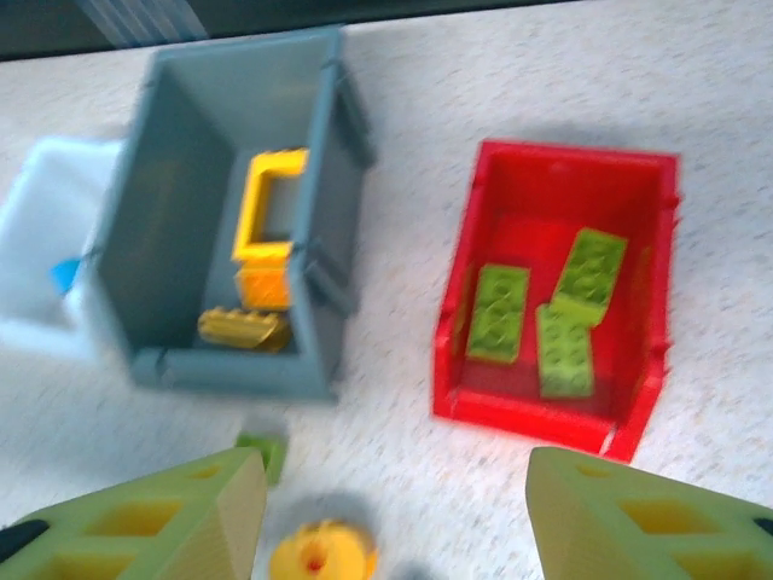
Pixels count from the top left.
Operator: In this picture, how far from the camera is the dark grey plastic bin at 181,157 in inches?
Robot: 14.8
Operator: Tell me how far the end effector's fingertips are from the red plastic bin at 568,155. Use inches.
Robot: 10.2
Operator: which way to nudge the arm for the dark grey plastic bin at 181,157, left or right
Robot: left
